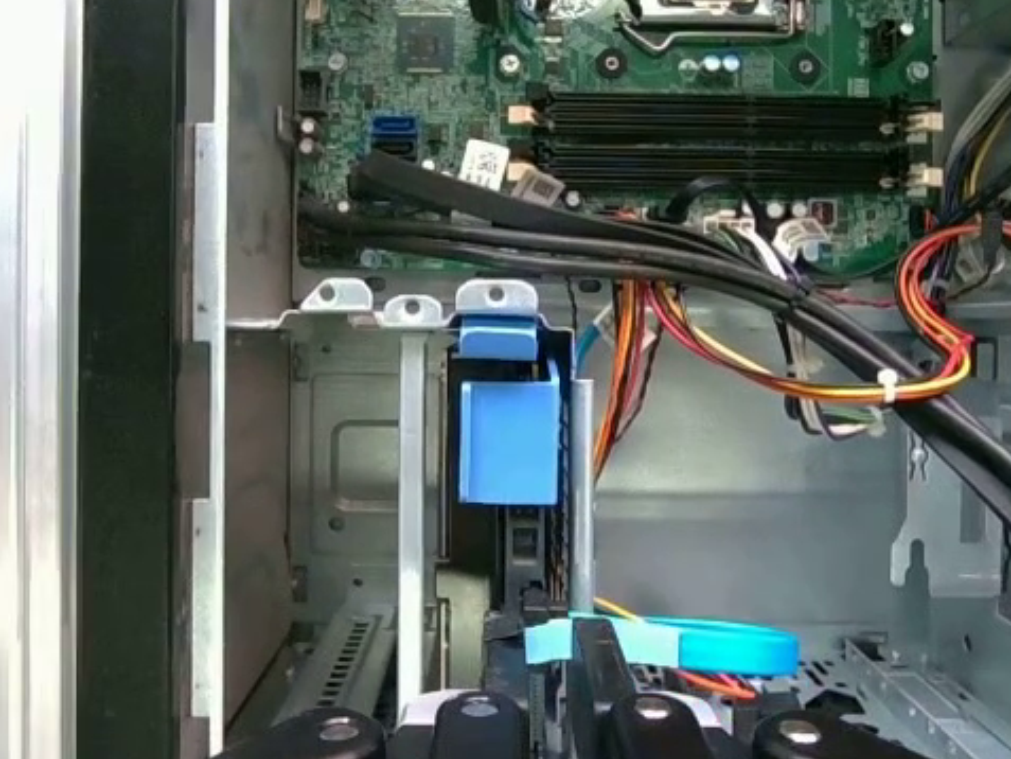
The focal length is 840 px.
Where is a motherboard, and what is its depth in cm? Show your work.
Pixel: (577, 3)
Endpoints: (302, 36), (933, 36)
Size in the image = 933 - 302 = 631 px
True size ~ 24.6 cm
Depth = focal length * true size / size in the image = 840 * 24.6 / 631 = 32.7 cm
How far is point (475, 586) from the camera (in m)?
0.185
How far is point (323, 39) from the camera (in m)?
0.323
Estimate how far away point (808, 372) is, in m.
0.273
